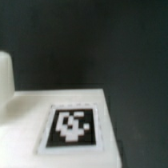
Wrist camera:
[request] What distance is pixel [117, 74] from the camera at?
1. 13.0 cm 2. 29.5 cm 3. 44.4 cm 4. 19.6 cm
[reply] 1. 13.0 cm
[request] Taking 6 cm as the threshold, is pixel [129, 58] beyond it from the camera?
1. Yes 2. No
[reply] 1. Yes
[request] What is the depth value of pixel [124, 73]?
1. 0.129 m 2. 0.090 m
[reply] 1. 0.129 m
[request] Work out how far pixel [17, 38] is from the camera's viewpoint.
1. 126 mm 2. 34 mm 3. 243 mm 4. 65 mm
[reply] 1. 126 mm
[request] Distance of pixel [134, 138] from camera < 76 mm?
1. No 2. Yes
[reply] 1. No
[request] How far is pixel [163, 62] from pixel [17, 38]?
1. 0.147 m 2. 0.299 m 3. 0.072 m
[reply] 1. 0.147 m
